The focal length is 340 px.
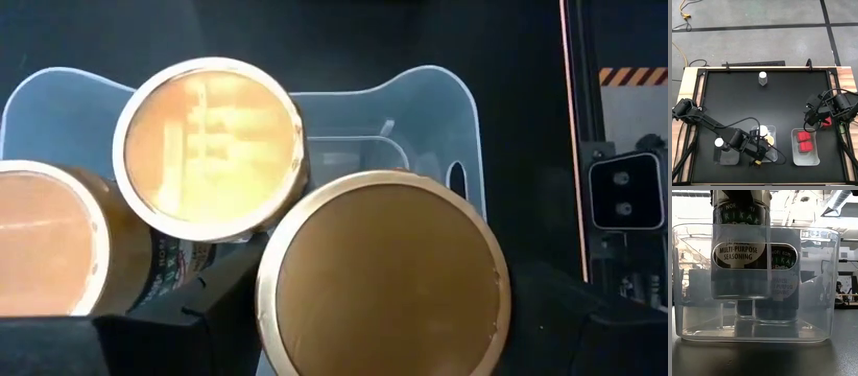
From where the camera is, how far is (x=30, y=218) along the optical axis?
0.312ft

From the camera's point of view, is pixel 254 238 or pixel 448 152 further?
pixel 448 152

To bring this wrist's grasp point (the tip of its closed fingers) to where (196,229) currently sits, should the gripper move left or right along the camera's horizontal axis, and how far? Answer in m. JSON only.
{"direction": "left", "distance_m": 0.051}

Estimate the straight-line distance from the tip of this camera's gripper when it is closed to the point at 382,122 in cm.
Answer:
11.3

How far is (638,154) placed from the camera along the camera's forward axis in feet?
0.614

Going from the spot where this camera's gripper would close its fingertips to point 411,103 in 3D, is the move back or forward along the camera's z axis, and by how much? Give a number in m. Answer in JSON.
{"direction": "forward", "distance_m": 0.065}

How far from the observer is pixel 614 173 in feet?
0.658

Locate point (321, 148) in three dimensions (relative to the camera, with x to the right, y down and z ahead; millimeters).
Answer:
(-10, -28, 220)

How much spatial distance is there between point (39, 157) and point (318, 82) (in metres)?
0.154

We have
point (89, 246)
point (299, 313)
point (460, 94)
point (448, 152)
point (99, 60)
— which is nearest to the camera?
point (299, 313)

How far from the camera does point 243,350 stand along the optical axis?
74mm

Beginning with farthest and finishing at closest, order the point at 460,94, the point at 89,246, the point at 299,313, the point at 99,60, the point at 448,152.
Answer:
the point at 99,60
the point at 448,152
the point at 460,94
the point at 89,246
the point at 299,313

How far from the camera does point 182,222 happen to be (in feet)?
0.318

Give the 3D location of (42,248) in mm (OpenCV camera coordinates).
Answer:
(-84, 16, 95)

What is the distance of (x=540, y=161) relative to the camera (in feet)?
0.753

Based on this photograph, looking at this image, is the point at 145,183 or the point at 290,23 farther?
the point at 290,23

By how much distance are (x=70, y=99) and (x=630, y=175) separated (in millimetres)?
289

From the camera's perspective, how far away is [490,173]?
22.7 centimetres

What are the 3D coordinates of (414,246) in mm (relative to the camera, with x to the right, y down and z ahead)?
(17, 12, 77)

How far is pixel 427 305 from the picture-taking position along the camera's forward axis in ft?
0.248

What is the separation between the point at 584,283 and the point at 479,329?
24 mm

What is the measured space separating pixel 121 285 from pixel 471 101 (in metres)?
0.144

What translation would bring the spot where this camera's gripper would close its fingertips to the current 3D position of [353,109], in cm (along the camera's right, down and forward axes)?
(-0.1, -6.4, 7.3)

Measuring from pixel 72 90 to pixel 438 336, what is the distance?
6.72 inches

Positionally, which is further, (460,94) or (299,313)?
(460,94)

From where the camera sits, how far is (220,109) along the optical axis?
0.102m

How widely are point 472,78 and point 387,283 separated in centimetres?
20.4
